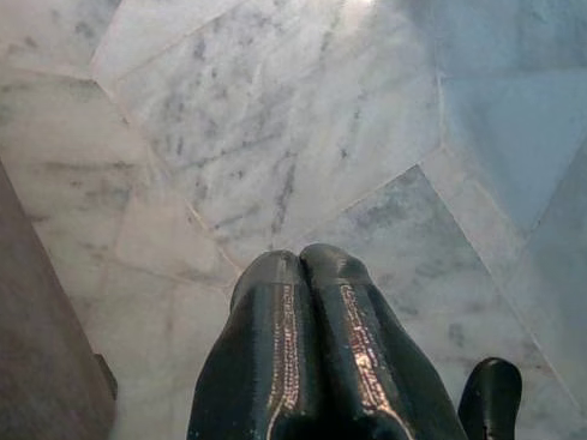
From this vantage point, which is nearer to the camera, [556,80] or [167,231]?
[167,231]

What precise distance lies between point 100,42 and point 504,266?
62.9cm

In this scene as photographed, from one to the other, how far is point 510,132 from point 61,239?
0.628 m

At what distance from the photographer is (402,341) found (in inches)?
2.84

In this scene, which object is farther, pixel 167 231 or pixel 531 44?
pixel 531 44

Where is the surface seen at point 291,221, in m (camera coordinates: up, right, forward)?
(-0.002, -0.004, 0.652)

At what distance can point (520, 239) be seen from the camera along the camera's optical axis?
672mm

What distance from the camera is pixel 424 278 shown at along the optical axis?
657 mm

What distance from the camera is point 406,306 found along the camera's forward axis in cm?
65.2

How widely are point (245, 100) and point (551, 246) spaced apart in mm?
462

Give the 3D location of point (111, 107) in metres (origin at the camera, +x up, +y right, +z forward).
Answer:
(0.153, -0.248, 0.649)

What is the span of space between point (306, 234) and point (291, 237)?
21mm

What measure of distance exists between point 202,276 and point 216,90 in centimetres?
25.3

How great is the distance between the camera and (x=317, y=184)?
0.658 m

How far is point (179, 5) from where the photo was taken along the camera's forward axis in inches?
26.16

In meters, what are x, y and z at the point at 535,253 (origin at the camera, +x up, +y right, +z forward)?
(-0.046, 0.329, 0.672)

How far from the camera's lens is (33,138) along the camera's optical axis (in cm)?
63.9

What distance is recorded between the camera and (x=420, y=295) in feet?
2.147

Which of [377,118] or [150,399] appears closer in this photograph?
[150,399]

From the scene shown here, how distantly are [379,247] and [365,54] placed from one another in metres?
0.266

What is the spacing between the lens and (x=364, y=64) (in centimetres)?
67.6
